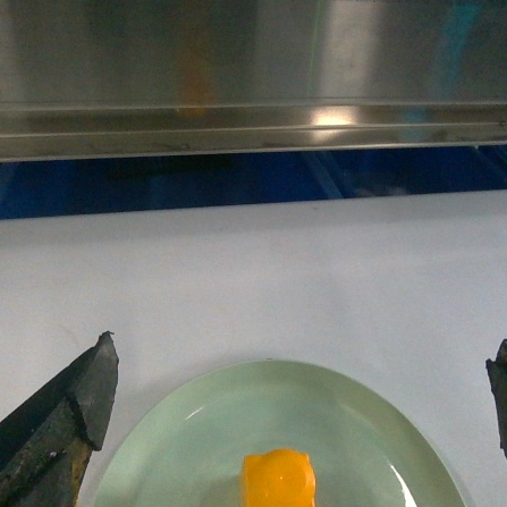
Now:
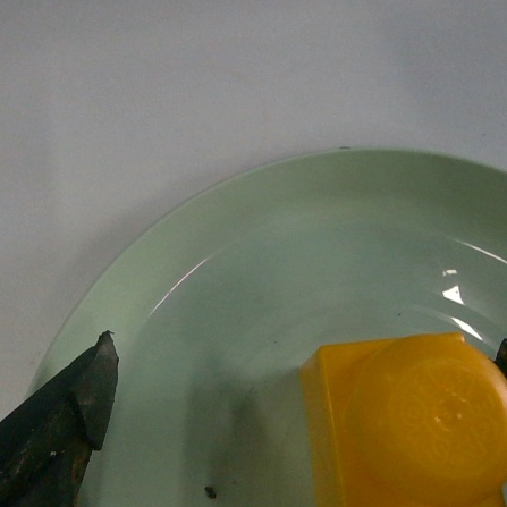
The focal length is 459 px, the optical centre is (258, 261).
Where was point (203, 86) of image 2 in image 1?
[200, 311]
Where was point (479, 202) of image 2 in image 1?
[336, 391]
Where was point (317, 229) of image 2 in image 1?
[253, 400]
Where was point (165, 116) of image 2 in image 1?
[177, 327]
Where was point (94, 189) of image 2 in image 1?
[135, 367]
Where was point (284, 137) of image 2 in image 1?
[241, 345]
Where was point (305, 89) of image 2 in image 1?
[255, 317]
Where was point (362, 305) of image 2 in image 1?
[274, 443]
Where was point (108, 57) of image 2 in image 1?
[148, 289]
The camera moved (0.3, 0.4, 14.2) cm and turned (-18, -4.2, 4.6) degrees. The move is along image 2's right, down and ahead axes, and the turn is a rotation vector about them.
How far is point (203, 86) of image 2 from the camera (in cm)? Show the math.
In image 1: (200, 311)
Lens distortion: small
With the camera's turn undone = (200, 311) rotated by (18, 4.2, -4.6) degrees = (232, 169)
Shift in y = 169 - 86 = 83 px
Pixels from centre = 169 - 261 = -92 px
Depth = (focal length * move down - pixels from centre * move ahead) / shift = (459 * 0.4 - (-92) * 14.2) / 83 = (183.6 - (-1306.4)) / 83 = 1490 / 83 = 18.0 cm
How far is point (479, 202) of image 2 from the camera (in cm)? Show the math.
In image 1: (336, 391)
Lens distortion: small
With the camera's turn undone = (336, 391) rotated by (18, 4.2, -4.6) degrees = (372, 237)
Shift in x = 372 - 479 = -107 px
Pixels from centre = 372 - 258 = 114 px
Depth = (focal length * move right - pixels from centre * move ahead) / shift = (459 * 0.3 - 114 * 14.2) / (-107) = (137.7 - 1618.8) / (-107) = -1481.1 / (-107) = 13.8 cm
